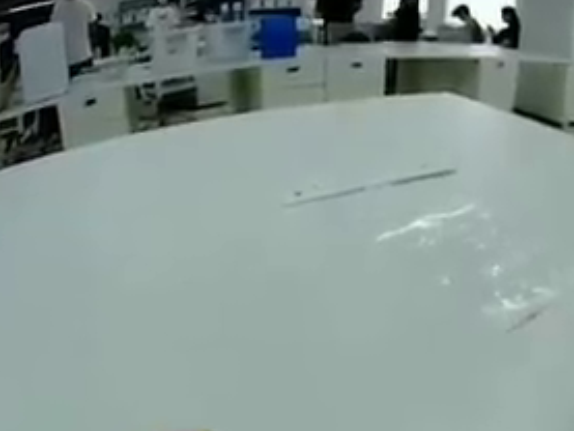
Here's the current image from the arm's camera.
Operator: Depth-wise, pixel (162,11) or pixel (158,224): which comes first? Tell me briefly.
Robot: It looks like pixel (158,224) is nearer.
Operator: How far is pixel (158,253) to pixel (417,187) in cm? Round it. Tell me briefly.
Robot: Straight line: 39 cm.
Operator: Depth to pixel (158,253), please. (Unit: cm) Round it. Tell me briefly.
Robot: I'd estimate 55 cm.
